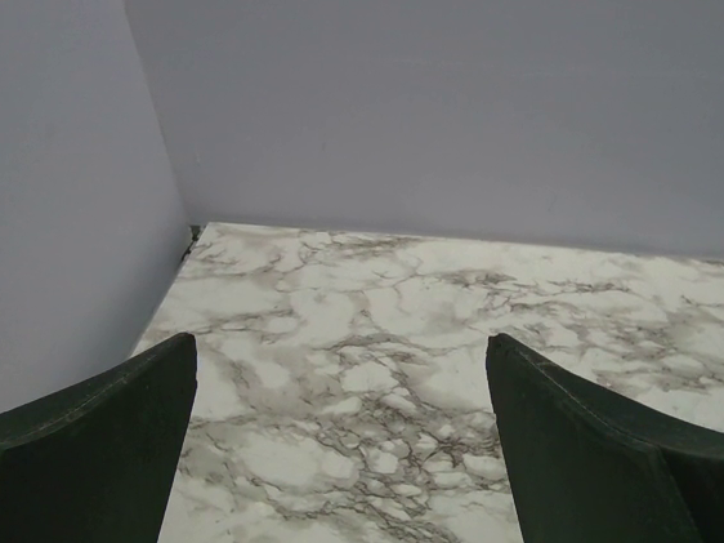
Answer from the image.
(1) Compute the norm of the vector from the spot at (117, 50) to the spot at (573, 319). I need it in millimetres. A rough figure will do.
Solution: around 603 millimetres
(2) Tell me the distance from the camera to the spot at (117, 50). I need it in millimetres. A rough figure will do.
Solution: around 558 millimetres
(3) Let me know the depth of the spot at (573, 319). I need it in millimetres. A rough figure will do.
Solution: around 596 millimetres
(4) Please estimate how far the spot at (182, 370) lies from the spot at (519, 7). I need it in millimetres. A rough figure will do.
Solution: around 535 millimetres
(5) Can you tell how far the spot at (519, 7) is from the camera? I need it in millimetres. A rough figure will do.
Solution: around 524 millimetres
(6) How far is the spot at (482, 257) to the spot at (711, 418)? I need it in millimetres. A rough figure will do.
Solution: around 313 millimetres
